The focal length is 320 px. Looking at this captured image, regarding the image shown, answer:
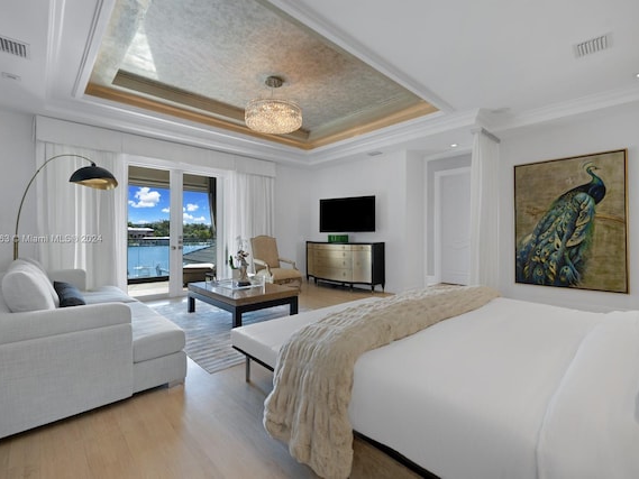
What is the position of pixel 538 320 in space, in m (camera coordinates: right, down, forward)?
(1.38, 0.51, 2.00)

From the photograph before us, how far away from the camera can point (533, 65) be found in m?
2.99

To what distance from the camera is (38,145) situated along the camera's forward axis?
3.87 meters

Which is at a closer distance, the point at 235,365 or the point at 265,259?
the point at 235,365

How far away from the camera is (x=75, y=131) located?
4067mm

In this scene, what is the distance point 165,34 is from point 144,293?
12.4ft

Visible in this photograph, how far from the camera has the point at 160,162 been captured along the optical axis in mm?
5012

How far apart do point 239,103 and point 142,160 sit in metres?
1.83

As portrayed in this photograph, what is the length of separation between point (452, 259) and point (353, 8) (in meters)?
5.35

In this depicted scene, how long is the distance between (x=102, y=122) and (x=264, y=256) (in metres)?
3.07

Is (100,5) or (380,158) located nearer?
(100,5)

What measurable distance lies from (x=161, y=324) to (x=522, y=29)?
3585 millimetres

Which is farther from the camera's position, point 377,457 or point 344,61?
point 344,61

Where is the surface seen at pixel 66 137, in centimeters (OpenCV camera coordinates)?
(-322, -130, 400)

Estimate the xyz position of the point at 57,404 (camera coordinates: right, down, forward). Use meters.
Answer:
(-1.46, 0.92, 1.75)

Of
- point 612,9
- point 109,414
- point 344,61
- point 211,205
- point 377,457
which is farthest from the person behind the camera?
point 211,205

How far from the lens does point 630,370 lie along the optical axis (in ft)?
3.82

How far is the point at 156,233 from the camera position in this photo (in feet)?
16.9

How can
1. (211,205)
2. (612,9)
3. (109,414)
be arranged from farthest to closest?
(211,205) > (612,9) > (109,414)

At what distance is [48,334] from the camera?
1.74 m

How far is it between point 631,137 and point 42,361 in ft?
19.1

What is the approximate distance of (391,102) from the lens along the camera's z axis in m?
4.40

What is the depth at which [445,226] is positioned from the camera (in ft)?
21.7
